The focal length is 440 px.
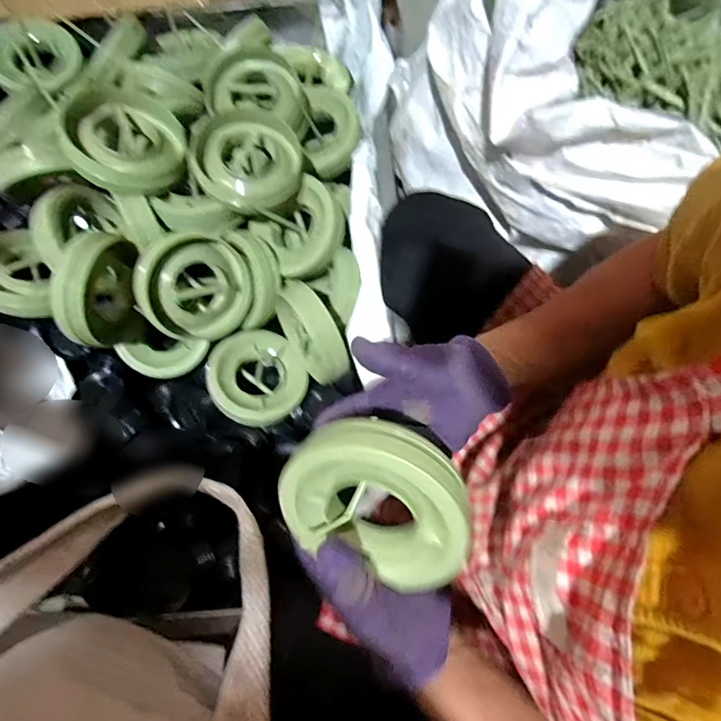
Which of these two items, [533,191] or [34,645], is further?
[533,191]

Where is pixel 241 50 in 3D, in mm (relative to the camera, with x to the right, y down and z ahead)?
(-166, -431, 615)

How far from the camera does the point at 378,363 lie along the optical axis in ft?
1.065

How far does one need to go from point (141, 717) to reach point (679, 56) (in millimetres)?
880

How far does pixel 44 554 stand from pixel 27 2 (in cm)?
84.4

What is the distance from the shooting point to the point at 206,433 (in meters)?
0.604

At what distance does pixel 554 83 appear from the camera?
49.8 cm

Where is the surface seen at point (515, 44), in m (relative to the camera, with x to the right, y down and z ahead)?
(0.159, -0.325, 0.454)

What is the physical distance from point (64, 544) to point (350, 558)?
309 millimetres

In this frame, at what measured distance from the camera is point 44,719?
1.042 feet

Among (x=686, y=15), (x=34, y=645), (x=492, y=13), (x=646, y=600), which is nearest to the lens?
(x=646, y=600)

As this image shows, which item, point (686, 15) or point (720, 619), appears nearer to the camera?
point (720, 619)

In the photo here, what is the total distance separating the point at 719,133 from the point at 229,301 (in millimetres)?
665

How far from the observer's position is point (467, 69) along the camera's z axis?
22.58 inches

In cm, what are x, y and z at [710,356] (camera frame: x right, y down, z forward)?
(15.3, -0.2, 19.3)

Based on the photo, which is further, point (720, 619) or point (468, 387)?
point (468, 387)

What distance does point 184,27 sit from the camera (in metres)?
0.706

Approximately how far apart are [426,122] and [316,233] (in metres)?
0.272

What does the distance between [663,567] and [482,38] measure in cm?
59.2

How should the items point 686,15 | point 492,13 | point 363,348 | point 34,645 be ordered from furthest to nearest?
point 686,15
point 492,13
point 34,645
point 363,348

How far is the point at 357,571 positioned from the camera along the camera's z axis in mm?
315

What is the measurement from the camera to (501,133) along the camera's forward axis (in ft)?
1.604

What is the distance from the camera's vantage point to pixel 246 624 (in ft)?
1.279
